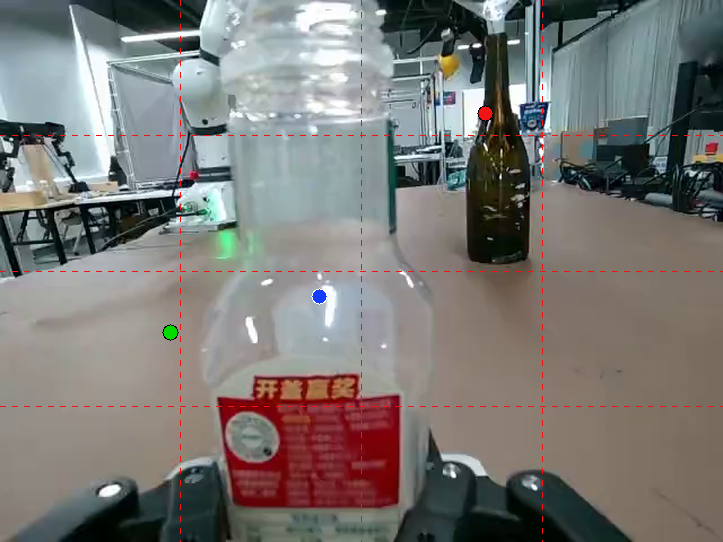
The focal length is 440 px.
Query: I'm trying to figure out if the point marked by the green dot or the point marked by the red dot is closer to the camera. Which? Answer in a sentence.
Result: The point marked by the green dot is nearer.
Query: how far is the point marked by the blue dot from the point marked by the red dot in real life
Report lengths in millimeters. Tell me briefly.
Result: 556 millimetres
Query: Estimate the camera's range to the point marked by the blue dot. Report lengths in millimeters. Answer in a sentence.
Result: That's 100 millimetres.
